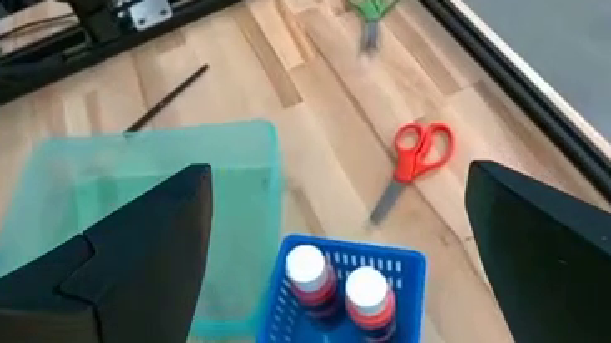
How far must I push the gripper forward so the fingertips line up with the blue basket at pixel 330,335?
246 mm
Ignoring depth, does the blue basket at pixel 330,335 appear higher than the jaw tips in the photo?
no
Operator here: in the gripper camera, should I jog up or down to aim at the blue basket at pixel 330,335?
down
